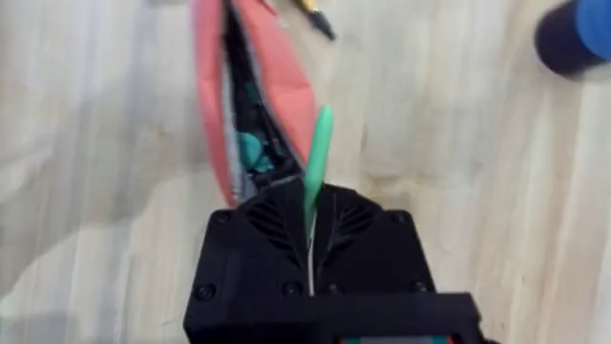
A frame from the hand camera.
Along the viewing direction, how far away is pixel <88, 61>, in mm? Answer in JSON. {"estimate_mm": 359}
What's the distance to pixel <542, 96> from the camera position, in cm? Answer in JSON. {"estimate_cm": 37.5}
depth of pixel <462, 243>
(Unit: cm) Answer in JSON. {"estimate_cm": 37.5}
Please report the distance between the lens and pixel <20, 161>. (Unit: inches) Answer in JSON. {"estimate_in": 14.1}
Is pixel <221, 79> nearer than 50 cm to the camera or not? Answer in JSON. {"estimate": true}
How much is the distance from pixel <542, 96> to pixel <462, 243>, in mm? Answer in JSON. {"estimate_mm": 180}
